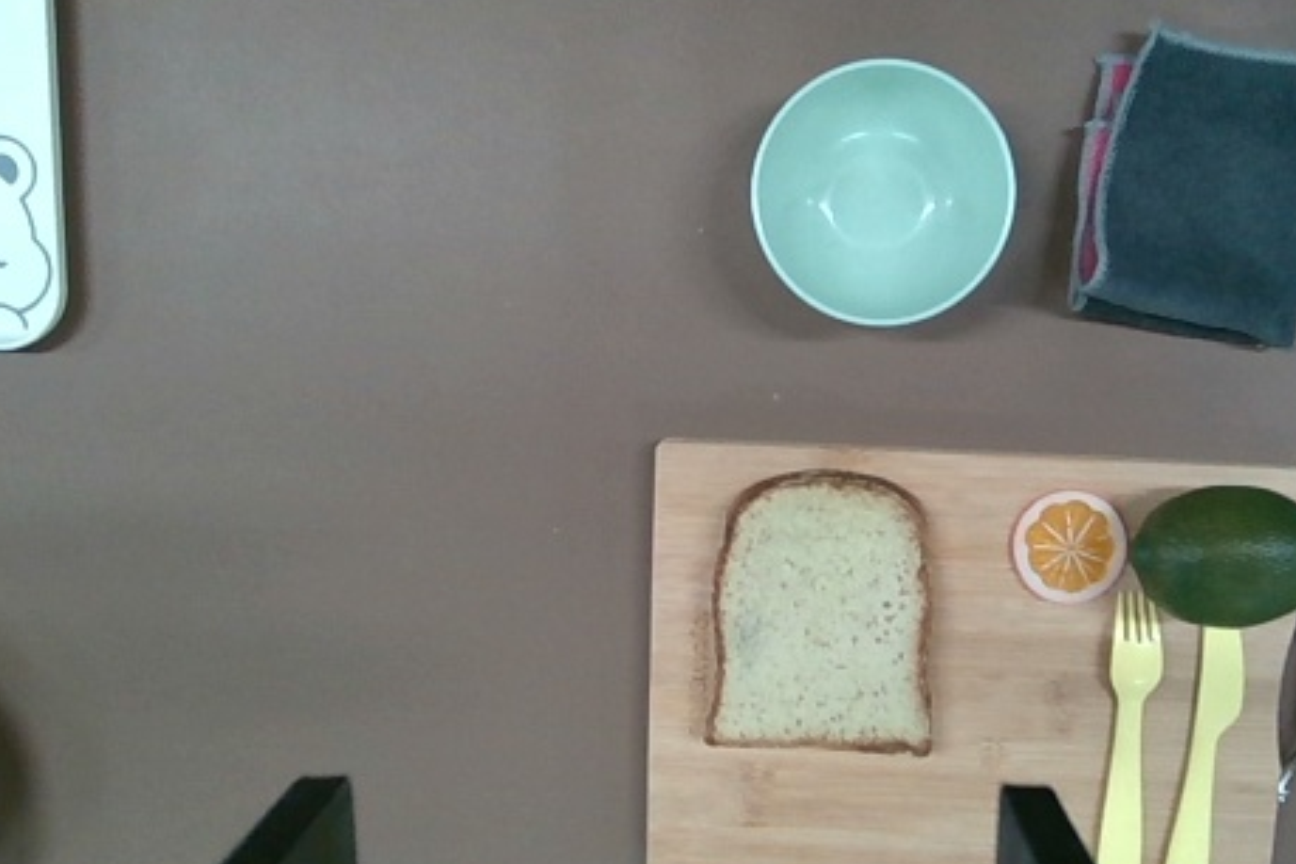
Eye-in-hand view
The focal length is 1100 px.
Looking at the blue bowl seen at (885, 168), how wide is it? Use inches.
4.8

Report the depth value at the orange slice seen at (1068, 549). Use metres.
0.549

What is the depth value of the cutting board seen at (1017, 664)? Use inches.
22.1

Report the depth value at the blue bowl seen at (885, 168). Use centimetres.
53.4

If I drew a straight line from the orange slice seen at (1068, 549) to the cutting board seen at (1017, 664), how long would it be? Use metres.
0.066

